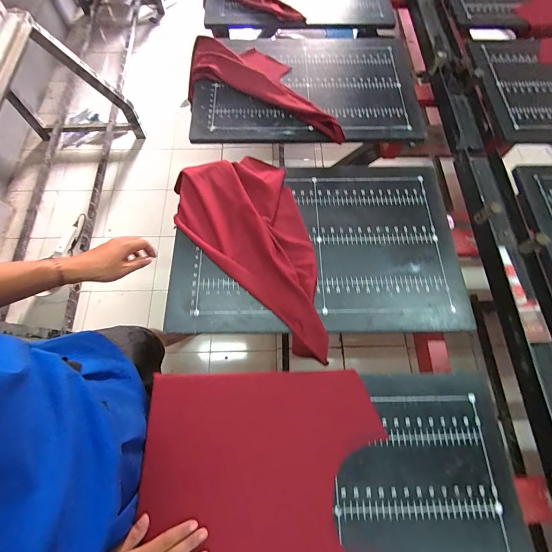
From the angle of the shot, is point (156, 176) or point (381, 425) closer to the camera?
point (381, 425)

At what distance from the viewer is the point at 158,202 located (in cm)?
182.5

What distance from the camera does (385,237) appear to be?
65.5cm

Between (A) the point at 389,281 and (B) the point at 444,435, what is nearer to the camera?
(B) the point at 444,435

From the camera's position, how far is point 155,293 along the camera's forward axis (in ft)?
5.185

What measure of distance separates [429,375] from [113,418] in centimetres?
52.8

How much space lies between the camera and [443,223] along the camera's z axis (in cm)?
68.2

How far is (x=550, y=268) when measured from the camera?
0.637 m

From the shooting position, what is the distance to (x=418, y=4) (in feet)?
3.330

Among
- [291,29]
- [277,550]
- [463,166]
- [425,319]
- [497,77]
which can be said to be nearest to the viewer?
[277,550]

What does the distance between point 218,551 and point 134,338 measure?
0.414 m

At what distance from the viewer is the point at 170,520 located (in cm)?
47.2

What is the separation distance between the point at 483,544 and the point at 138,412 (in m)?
0.578

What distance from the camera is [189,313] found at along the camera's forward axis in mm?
584

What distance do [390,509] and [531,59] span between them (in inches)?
49.15

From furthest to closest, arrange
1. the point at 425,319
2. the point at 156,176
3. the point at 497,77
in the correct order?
the point at 156,176 → the point at 497,77 → the point at 425,319

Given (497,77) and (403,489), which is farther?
(497,77)

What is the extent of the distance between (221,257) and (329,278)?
22.9cm

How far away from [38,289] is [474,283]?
1.709 m

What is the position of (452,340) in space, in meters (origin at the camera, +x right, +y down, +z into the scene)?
(0.818, 0.297, 1.390)

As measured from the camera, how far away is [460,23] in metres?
0.980

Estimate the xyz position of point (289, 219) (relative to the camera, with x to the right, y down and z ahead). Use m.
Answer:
(0.028, -0.123, 0.650)

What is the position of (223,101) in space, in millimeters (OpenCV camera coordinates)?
(-142, -476, 817)
